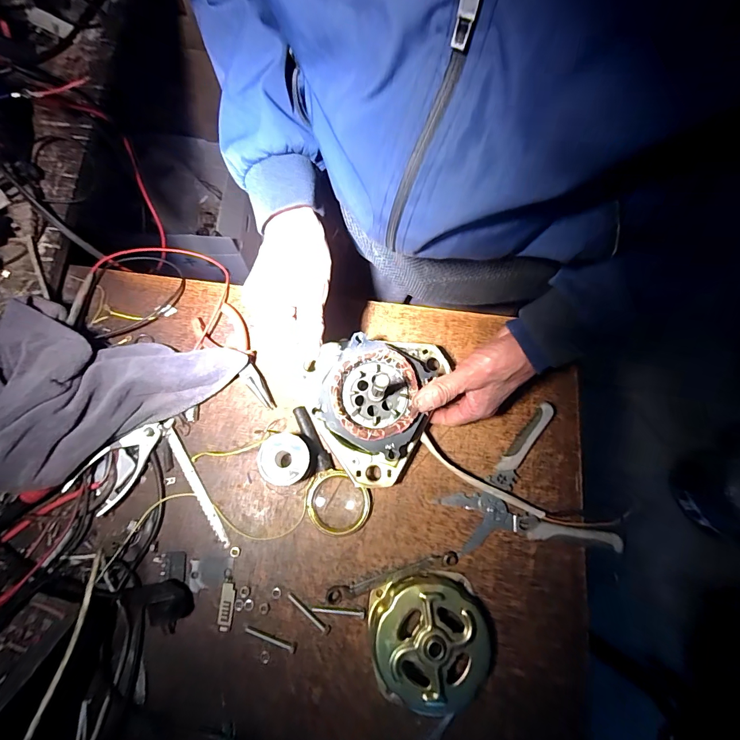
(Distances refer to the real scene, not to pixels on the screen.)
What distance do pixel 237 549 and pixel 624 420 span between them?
161.6cm

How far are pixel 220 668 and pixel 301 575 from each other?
115mm

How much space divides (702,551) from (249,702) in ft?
4.904

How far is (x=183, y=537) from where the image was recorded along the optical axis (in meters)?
0.418

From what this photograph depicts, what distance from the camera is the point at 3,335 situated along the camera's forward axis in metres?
0.401

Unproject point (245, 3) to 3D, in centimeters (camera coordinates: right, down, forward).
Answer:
(-9.3, -27.4, 29.2)

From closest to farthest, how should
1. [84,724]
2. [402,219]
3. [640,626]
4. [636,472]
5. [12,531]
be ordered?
1. [402,219]
2. [84,724]
3. [12,531]
4. [640,626]
5. [636,472]

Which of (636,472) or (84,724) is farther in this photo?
(636,472)

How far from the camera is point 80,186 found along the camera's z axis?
494 mm

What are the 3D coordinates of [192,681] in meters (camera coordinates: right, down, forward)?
(-0.178, 0.310, 0.379)

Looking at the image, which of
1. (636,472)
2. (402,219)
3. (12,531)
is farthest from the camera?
(636,472)

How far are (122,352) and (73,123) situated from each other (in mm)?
326

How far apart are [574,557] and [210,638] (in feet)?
1.299

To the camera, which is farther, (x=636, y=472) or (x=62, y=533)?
(x=636, y=472)

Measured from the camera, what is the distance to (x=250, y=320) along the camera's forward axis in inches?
19.51

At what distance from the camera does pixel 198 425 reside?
450 mm

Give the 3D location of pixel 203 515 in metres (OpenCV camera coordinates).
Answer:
(-0.185, 0.161, 0.424)

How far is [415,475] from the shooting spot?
45.4cm

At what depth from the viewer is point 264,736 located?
1.229 ft

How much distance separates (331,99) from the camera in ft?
0.854

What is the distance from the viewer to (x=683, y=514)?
1.321 metres

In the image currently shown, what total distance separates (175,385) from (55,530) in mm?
197

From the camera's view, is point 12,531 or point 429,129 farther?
point 12,531
